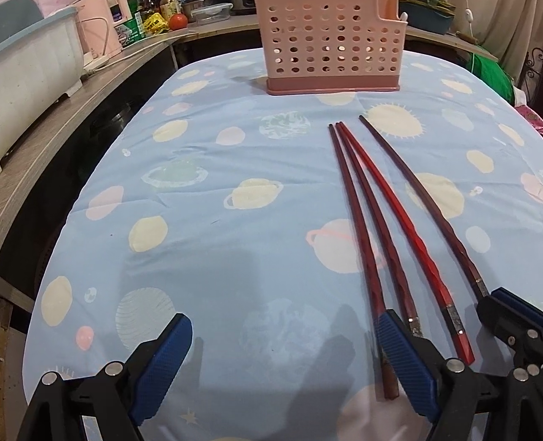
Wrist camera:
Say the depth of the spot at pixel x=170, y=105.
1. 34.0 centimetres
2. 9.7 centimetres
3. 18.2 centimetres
1.
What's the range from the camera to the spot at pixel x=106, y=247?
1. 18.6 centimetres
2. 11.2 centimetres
1.
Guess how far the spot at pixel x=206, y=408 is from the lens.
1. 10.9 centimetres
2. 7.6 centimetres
1.
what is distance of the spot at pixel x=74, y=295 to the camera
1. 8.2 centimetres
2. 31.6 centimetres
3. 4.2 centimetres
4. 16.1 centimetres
4.
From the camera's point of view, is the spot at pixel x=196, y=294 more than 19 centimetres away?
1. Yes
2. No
2.
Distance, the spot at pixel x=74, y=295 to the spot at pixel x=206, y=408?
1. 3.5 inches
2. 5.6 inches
2.
